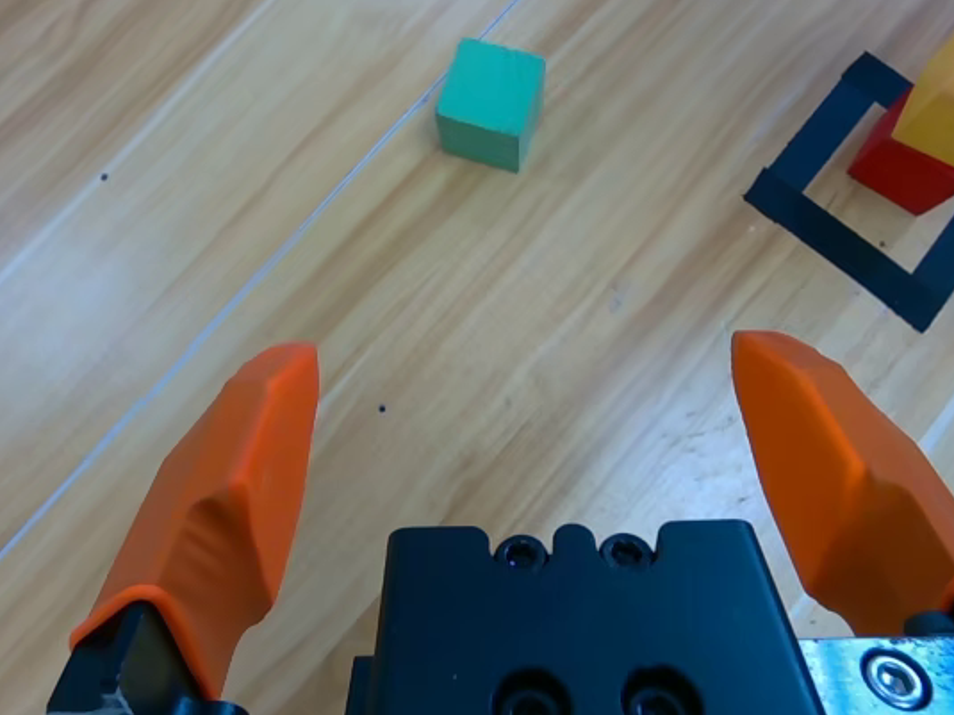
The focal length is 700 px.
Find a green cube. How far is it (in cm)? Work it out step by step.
Position in the image: (491, 100)
Edge pixels: (474, 159), (505, 49)
Size in pixels = √((505 - 474)² + (159 - 49)²) = 114 px
True size ≈ 5.2 cm
Depth = focal length · true size / size in pixels = 700 · 5.2 / 114 = 31.9 cm
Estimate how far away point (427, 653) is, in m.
0.068
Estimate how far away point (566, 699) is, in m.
0.064
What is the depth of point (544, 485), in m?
0.317
